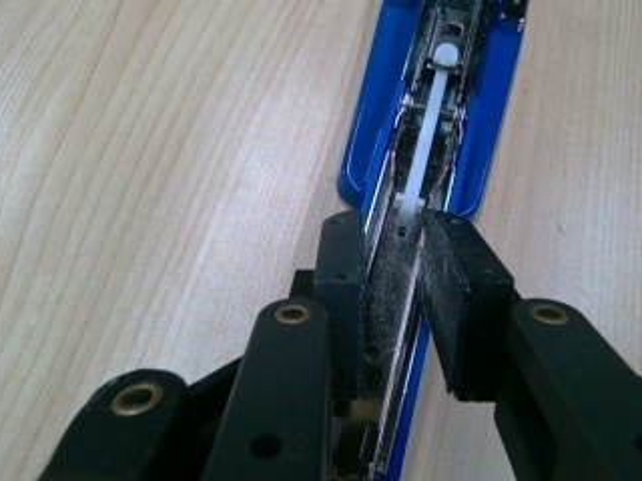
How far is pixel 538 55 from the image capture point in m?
0.173

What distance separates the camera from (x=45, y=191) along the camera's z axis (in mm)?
159

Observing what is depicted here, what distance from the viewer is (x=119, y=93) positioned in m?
0.172

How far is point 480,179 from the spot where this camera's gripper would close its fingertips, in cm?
5.4

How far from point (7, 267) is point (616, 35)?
0.251 m

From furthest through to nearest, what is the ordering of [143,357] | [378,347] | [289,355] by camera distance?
[143,357] > [378,347] > [289,355]

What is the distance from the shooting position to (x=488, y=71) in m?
0.155

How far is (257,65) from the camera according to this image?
0.573 ft

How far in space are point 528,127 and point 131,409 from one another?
162 millimetres

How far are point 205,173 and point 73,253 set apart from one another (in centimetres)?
5.1

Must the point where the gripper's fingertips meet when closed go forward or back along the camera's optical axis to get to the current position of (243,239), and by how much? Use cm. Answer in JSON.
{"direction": "forward", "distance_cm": 4.0}

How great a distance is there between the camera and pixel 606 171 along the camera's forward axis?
0.155 metres

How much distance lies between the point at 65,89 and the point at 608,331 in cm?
21.5

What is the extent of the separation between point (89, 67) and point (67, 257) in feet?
0.258

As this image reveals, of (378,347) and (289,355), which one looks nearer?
(289,355)

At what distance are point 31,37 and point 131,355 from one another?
138 mm

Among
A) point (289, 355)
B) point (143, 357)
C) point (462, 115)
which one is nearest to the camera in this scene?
point (289, 355)

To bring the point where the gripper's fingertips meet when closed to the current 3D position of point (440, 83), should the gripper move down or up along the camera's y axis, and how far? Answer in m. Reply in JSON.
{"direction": "up", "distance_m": 0.047}

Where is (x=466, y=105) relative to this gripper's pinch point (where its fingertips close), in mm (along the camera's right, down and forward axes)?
(26, -43, 17)

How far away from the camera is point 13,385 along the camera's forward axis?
0.137 m

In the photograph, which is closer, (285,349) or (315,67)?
(285,349)

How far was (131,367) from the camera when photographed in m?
0.138

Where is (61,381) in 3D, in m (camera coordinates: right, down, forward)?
(-0.079, 0.043, 0.137)

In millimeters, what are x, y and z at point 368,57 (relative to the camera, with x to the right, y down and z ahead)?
(18, -69, 162)

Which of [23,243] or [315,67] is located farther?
[315,67]

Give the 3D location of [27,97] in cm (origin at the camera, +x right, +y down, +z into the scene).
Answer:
(-11.1, -5.5, 17.2)

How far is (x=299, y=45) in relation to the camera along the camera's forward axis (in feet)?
0.582
